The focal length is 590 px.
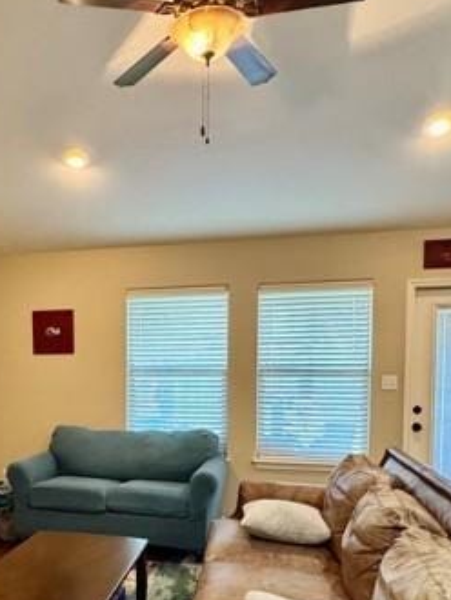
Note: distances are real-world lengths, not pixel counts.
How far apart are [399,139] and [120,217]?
2060 mm

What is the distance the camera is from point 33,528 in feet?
13.0

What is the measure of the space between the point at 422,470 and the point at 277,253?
2.61 m

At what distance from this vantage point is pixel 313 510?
3113 mm

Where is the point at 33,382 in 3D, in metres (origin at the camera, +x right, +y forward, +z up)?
(-1.79, 5.21, -0.78)

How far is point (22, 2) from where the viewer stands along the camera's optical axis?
327 cm

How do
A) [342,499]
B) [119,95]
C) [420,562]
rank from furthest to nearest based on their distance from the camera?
1. [119,95]
2. [342,499]
3. [420,562]

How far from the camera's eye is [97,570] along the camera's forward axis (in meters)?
2.41

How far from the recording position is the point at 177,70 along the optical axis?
3.71 metres

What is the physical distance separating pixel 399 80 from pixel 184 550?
3236mm

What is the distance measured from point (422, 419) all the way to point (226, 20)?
3575 mm

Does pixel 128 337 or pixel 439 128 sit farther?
pixel 128 337

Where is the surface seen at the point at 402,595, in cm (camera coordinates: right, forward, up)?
(49, 164, -83)

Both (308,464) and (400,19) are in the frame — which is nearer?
(400,19)

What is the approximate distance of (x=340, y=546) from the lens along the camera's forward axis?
258cm

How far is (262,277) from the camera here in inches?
202

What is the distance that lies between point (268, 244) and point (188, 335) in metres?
1.00

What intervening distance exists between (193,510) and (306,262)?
2.27m

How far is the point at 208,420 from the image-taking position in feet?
16.6

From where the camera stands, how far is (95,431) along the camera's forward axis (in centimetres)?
473

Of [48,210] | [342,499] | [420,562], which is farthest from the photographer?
[48,210]

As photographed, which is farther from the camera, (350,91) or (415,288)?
(415,288)

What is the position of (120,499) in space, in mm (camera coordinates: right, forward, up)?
(-743, 3951, -1426)
